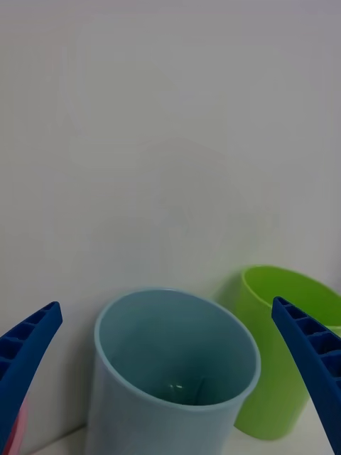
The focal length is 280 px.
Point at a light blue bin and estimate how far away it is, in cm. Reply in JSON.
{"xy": [174, 370], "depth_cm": 38.4}
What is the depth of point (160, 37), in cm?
24.9
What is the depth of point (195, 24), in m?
0.263
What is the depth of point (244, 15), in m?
0.290
